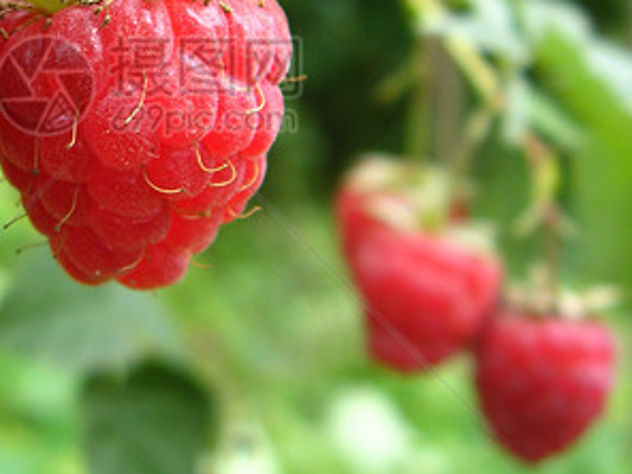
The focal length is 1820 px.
Please estimate how far the surface at [82, 109] lies from the ripe red raspberry at [135, 122].
0.4 cm
Which has the larger distance to the camera, the surface at [20, 334] or the ripe red raspberry at [135, 122]?
Options: the ripe red raspberry at [135, 122] | the surface at [20, 334]
the surface at [20, 334]
Where along the depth axis is the surface at [41, 139], counting from the camera?
Options: 11.2 cm | 6.0 cm | 20.9 cm | 3.2 cm
11.2 cm
I'd like the distance from the camera to the surface at [82, 109].
Options: 1.2 cm | 11.0 cm | 5.2 cm | 2.5 cm
11.0 cm
